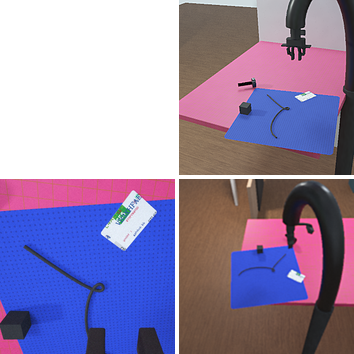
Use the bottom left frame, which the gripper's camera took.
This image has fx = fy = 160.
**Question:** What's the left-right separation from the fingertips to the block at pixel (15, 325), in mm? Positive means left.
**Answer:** 180

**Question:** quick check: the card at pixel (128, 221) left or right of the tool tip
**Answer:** right

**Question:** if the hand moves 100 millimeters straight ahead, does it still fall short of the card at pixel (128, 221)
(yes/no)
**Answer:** yes

